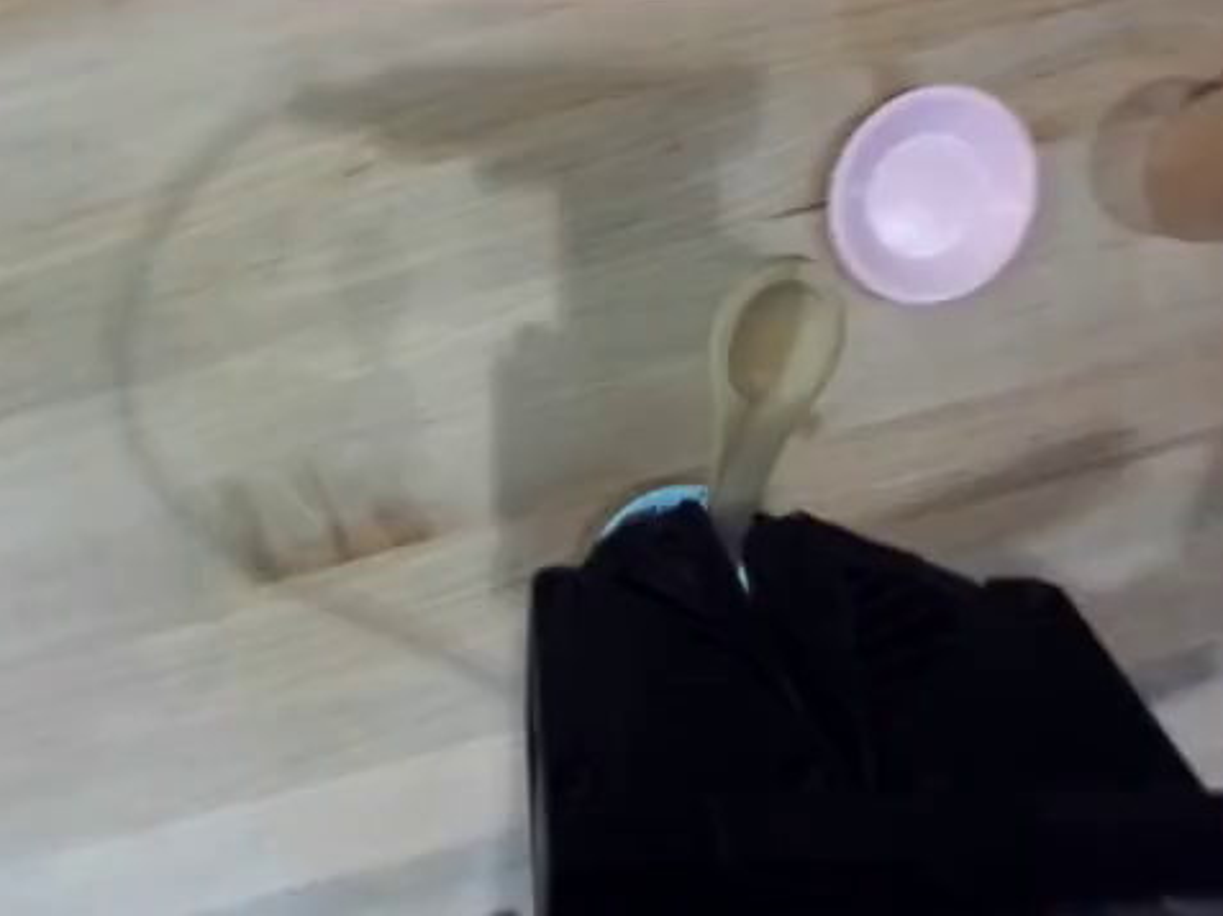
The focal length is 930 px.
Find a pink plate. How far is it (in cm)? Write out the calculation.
Position in the image: (934, 191)
Edge pixels: (842, 149), (1023, 240)
Span in pixels = sqrt((1023 - 842)^2 + (240 - 149)^2) = 203 px
Physical span ≈ 8.1 cm
Distance from the camera = focal length * physical span / span in pixels = 930 * 8.1 / 203 = 37.1 cm
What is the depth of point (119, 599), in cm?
38.2
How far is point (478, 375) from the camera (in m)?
0.371
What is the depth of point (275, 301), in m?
0.360
